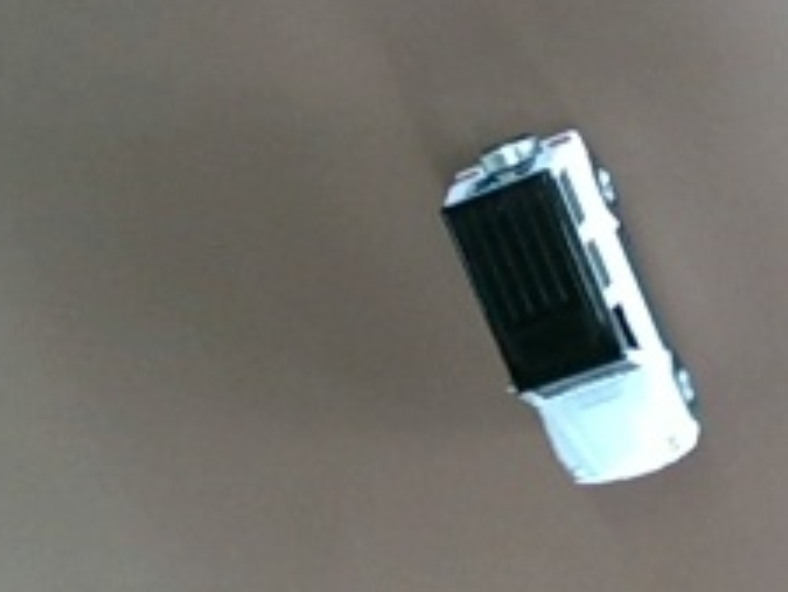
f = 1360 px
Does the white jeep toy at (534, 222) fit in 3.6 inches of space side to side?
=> yep
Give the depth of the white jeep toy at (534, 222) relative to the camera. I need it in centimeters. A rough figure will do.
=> 43 centimeters
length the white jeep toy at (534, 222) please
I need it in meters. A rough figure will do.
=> 0.12 meters
